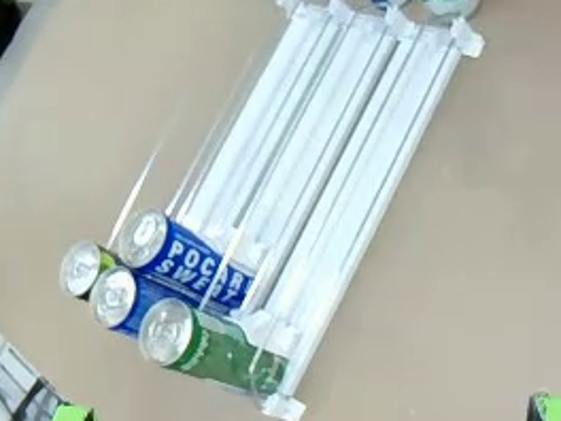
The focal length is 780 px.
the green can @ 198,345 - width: 47 mm.
